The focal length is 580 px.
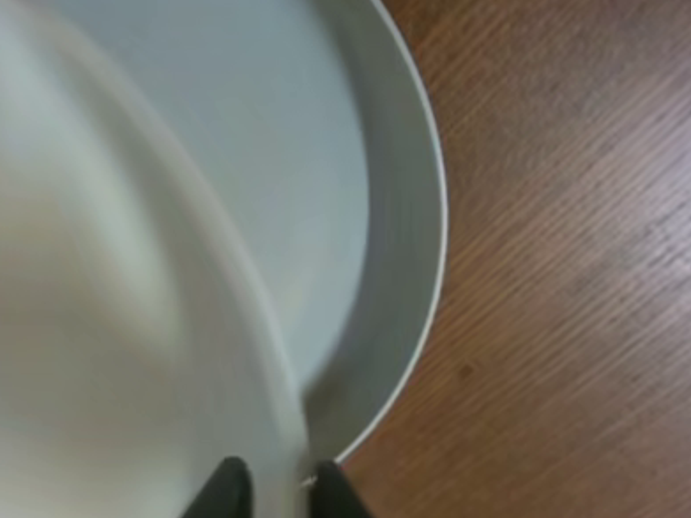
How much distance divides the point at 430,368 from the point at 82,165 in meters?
0.117

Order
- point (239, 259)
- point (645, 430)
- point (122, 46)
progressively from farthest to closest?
point (645, 430), point (239, 259), point (122, 46)

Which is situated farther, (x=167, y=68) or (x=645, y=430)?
(x=645, y=430)

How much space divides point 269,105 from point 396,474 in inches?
4.94

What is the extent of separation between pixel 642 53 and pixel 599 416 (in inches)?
4.19

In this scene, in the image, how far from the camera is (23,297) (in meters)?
0.144

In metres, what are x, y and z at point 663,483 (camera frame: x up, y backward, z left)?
(-0.073, -0.196, -0.102)

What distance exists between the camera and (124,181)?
0.474 feet

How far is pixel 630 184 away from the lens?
0.553ft

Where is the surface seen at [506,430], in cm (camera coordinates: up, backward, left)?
(-5.5, -18.8, -5.1)

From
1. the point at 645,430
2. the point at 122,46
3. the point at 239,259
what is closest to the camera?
the point at 122,46

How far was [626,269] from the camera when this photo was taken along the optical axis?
0.175 m

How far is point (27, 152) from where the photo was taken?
0.449 feet

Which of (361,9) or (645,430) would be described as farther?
(645,430)

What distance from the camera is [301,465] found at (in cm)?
17.7

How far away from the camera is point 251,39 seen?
0.447 ft

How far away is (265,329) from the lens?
0.537 ft

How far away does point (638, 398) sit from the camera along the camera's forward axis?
0.187m

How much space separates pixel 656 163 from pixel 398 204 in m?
0.073

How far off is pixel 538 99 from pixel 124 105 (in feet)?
0.357

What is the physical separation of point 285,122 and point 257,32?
22 mm

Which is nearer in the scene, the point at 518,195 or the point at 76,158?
the point at 76,158

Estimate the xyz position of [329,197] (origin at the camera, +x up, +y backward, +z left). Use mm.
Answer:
(17, -158, 5)
